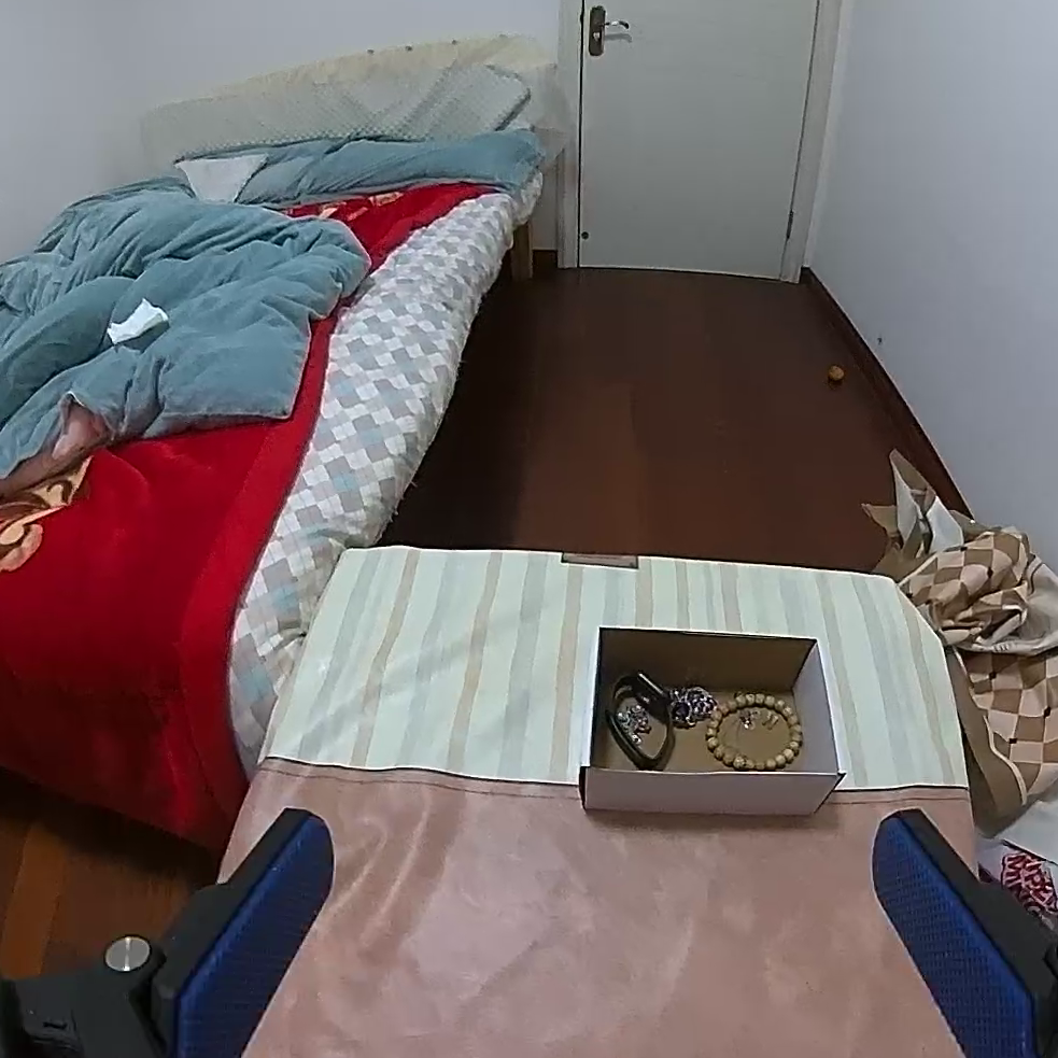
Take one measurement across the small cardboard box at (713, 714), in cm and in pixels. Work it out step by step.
Physical size: about 13.8 cm
Edge pixels: (709, 814), (718, 634)
Size in the image = sqrt((718 - 709)^2 + (814 - 634)^2) = 180 px
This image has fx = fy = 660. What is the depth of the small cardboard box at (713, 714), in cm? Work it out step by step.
Depth = focal length * physical size / size in the image = 660 * 13.8 / 180 = 50.6 cm
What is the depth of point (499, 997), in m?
0.383
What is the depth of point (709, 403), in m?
1.645
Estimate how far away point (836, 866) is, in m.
0.448
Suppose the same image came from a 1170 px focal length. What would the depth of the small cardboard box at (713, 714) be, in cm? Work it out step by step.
Depth = focal length * physical size / size in the image = 1170 * 13.8 / 180 = 89.7 cm
